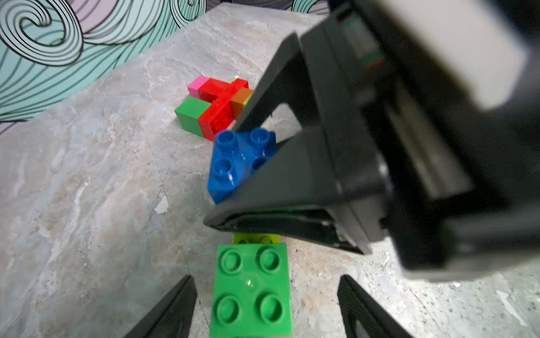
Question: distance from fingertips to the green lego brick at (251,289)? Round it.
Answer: My estimate: 1 cm.

